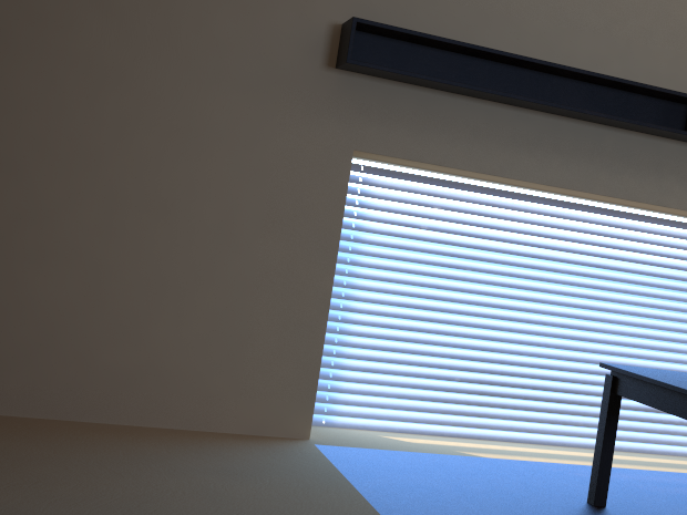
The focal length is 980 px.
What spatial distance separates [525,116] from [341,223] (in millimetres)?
1102

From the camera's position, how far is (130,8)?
14.5 feet

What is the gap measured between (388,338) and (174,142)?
1523 millimetres

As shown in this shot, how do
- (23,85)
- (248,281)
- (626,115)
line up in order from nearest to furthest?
(23,85)
(248,281)
(626,115)

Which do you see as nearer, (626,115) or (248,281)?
(248,281)

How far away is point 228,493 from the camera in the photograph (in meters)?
3.61

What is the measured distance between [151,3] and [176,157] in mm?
690

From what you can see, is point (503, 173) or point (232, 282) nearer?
point (232, 282)

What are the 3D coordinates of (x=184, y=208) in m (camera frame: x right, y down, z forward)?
(-0.72, -0.22, 4.52)

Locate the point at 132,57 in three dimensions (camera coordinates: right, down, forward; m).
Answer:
(-0.93, -0.89, 4.43)

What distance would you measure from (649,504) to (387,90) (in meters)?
2.27

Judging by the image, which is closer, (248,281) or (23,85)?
(23,85)

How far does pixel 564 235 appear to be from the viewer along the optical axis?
17.7 ft

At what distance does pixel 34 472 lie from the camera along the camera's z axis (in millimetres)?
3567

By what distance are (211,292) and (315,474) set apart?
3.33 feet

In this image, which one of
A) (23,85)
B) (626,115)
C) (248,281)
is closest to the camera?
(23,85)

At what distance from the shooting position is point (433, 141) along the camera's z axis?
4.80 m

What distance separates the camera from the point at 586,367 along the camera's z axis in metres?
5.49

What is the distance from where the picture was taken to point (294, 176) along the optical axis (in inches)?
183

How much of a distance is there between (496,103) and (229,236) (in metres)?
1.48

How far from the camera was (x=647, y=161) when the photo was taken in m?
5.10

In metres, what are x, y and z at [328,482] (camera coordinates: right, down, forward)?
(-0.06, 0.90, 3.96)

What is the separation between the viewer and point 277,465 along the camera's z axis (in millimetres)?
4126
